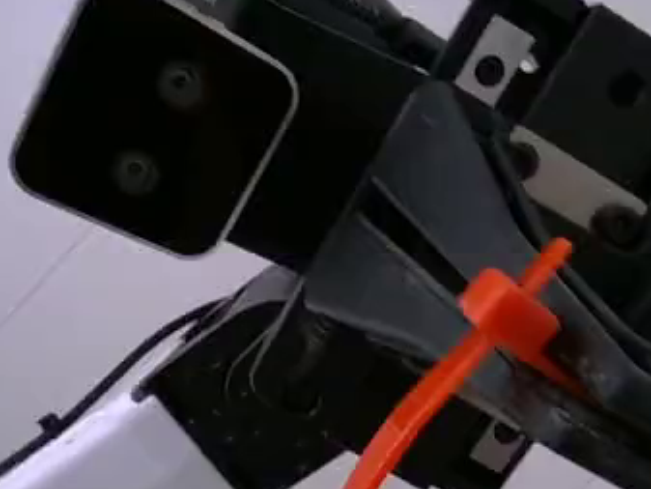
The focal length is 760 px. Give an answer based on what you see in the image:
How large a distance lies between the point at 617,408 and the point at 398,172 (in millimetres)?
67

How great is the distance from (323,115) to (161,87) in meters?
0.036

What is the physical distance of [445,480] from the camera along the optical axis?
0.166 metres

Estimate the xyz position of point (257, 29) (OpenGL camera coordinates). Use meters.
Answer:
(-0.013, 0.041, -0.150)

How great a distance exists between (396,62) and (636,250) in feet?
0.206

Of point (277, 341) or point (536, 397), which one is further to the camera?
point (277, 341)

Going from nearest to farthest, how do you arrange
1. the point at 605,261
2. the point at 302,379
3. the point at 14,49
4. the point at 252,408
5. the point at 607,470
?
the point at 607,470, the point at 605,261, the point at 302,379, the point at 252,408, the point at 14,49

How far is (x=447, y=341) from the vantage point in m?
0.099

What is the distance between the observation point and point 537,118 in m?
0.146

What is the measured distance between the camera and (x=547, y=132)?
0.146m

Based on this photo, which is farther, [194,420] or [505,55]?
[194,420]

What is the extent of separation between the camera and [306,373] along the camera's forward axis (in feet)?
0.496

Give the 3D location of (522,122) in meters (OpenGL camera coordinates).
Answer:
(0.037, 0.023, -0.147)

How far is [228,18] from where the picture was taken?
0.476 feet

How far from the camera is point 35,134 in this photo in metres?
0.134

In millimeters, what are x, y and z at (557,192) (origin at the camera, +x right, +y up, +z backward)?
(41, 9, -135)

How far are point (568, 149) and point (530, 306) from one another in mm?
74

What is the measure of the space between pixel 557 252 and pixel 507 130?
44 mm

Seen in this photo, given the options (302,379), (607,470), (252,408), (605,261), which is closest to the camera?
(607,470)

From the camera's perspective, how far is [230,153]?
144 millimetres

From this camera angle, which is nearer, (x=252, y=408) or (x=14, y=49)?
(x=252, y=408)

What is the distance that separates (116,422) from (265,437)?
0.053 m

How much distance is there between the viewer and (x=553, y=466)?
0.845m
